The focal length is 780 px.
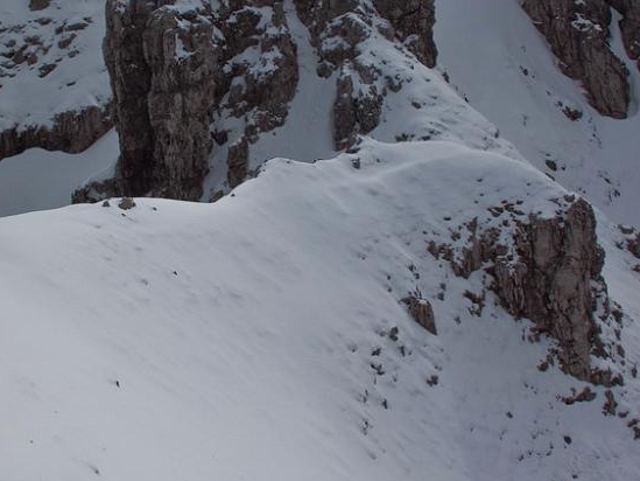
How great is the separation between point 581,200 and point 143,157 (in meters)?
23.5

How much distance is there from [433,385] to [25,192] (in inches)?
1340

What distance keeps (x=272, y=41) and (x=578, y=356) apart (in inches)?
956

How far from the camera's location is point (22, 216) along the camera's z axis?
20.2 meters

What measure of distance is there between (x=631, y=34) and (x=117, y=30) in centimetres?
3622

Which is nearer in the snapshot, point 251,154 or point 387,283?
point 387,283

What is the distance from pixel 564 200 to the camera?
27995mm

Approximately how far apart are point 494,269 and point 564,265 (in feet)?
7.68

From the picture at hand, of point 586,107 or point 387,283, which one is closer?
point 387,283

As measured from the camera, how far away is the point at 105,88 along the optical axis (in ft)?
171

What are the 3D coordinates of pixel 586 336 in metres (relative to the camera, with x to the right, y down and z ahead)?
(8.85, 3.18, 26.71)

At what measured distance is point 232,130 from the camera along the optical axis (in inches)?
1628

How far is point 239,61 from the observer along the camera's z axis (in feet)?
139

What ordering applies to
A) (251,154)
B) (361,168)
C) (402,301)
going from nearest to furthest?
(402,301) → (361,168) → (251,154)

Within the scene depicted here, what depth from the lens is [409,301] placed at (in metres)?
25.2

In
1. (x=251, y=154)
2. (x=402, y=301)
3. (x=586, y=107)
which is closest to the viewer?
(x=402, y=301)

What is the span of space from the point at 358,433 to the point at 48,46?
44578mm

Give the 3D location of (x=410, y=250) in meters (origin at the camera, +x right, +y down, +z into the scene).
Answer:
(3.06, 0.32, 26.69)

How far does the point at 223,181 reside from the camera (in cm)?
4030

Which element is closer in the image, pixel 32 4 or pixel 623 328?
pixel 623 328

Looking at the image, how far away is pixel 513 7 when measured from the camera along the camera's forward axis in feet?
187

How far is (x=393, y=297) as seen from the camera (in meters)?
25.0

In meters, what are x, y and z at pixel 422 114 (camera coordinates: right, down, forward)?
(4.94, -6.09, 37.94)
